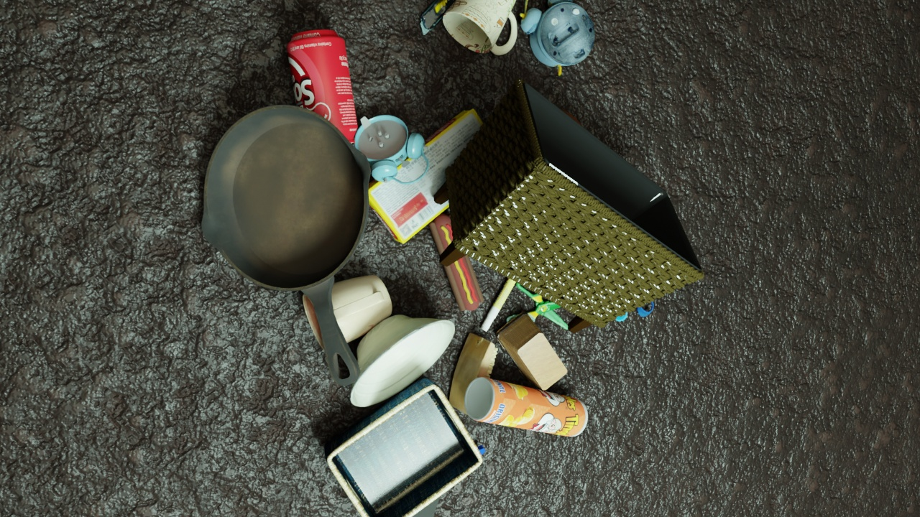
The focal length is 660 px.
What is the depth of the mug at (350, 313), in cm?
89.6
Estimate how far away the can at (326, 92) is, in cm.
86.1
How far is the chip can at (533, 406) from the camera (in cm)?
100.5
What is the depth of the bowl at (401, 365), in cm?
92.7
